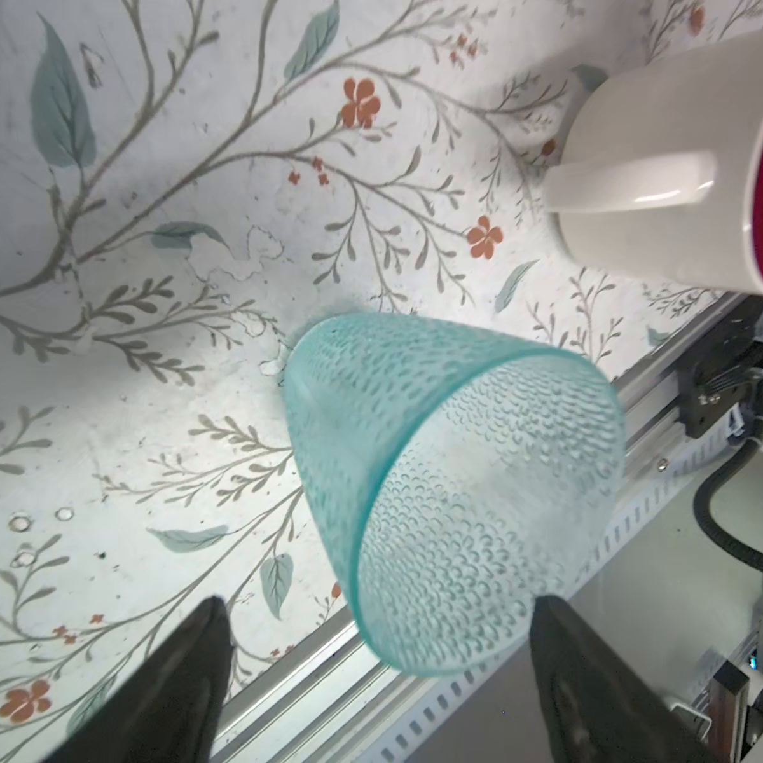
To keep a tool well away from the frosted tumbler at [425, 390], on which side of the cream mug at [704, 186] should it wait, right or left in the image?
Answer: right
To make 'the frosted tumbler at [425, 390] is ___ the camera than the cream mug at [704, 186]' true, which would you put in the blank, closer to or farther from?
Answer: closer to
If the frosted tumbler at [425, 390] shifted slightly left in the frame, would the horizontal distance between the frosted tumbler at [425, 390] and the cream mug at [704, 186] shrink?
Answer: no
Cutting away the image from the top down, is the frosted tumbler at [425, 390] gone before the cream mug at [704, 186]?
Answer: no
